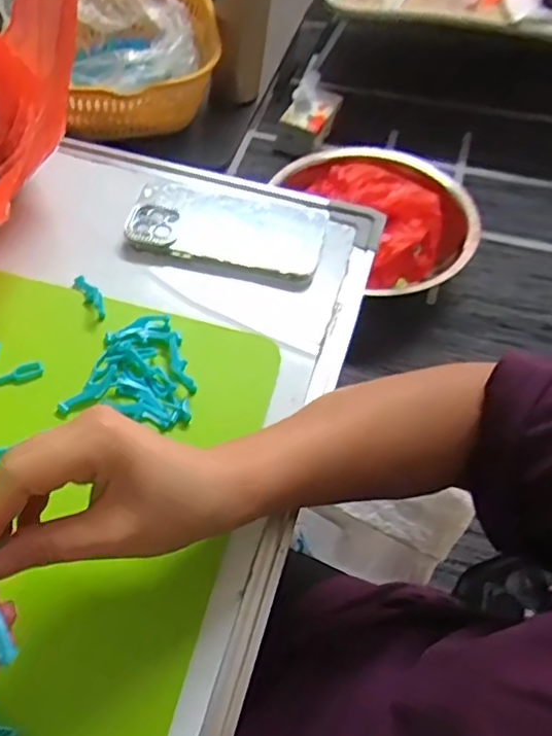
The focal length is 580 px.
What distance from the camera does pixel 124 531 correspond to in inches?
9.78

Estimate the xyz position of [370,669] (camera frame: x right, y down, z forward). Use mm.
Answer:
(52, 191, 357)

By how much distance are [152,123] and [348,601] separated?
558 millimetres

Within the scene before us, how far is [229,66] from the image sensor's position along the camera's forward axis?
766mm

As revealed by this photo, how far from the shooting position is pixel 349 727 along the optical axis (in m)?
0.312

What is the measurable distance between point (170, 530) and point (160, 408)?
14.9cm

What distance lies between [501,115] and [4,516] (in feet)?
4.938

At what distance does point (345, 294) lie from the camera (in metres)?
0.500

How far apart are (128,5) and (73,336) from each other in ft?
1.738

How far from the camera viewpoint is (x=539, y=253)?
4.148ft

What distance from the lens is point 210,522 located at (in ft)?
0.929

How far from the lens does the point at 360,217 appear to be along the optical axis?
21.90 inches

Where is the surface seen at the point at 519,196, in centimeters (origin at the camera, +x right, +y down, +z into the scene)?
(41.6, -29.4, 133.7)

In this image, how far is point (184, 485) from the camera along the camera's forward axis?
10.56 inches

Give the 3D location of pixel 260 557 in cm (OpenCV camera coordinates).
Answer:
(-1.5, 12.3, 35.4)

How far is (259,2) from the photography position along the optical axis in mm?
718

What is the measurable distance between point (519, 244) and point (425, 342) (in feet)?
0.966
